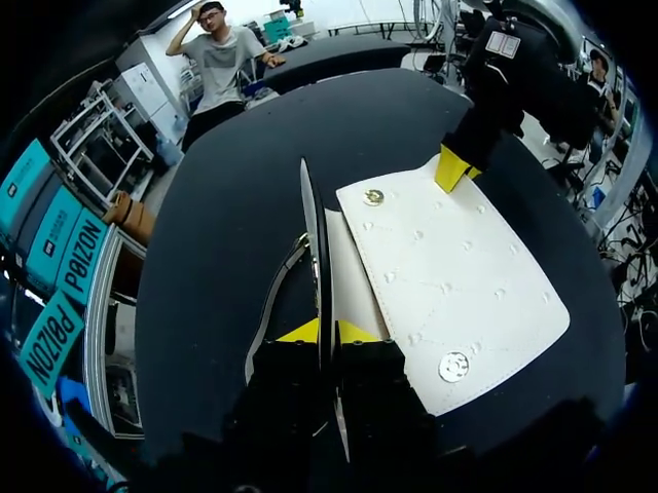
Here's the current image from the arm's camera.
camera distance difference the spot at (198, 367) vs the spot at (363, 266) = 30 millimetres
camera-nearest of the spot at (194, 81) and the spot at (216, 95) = the spot at (216, 95)
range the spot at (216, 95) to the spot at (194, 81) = 3400 millimetres
